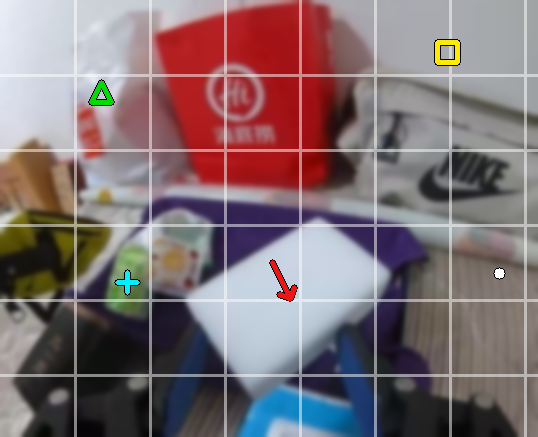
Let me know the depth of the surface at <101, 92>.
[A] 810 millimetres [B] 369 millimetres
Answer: [B] 369 millimetres
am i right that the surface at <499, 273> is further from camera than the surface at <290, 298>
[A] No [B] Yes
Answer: [B] Yes
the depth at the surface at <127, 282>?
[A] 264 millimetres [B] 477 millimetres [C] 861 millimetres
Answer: [A] 264 millimetres
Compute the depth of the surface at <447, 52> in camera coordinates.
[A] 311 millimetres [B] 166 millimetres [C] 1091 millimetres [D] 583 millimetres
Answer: [A] 311 millimetres
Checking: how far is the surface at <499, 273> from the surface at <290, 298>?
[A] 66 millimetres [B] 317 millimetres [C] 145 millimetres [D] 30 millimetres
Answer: [B] 317 millimetres
